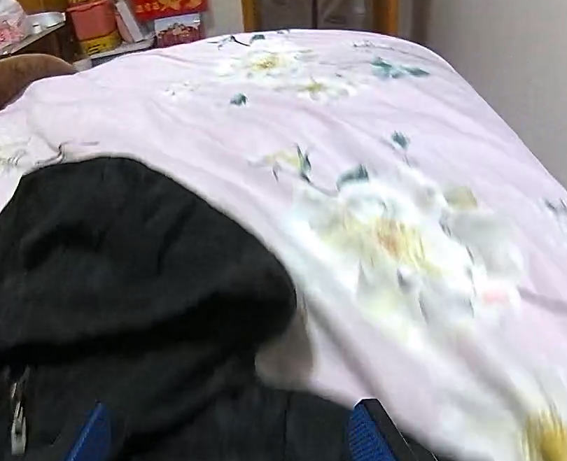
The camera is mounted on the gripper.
Ranking the spot at (4, 394) and the spot at (296, 275) by depth, the farther comes out as the spot at (296, 275).
The actual distance between the spot at (497, 340) and the spot at (114, 310) is close to 9.4 inches.
Measured from the camera, the farther of the spot at (41, 300) and the spot at (440, 448) is the spot at (41, 300).
